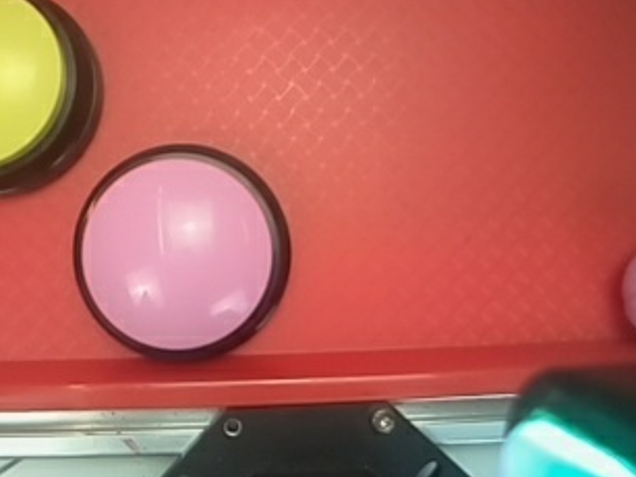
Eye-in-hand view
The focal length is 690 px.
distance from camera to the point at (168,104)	0.305 m.
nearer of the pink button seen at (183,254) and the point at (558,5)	The pink button seen at (183,254).
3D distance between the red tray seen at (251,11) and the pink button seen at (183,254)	0.121 m.
